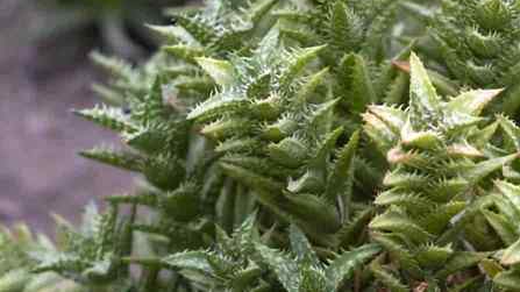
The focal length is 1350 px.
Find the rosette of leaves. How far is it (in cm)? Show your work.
Position in the image: (282, 135)
Edges: (237, 56), (330, 240)
Span in pixels = √((330 - 237)² + (240 - 56)²) = 206 px
Real span ≈ 13.0 cm
Distance from the camera = focal length × real span / span in pixels = 1350 × 13.0 / 206 = 85.2 cm
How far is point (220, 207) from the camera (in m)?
0.956
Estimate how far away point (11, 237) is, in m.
1.007
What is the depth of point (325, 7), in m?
0.918
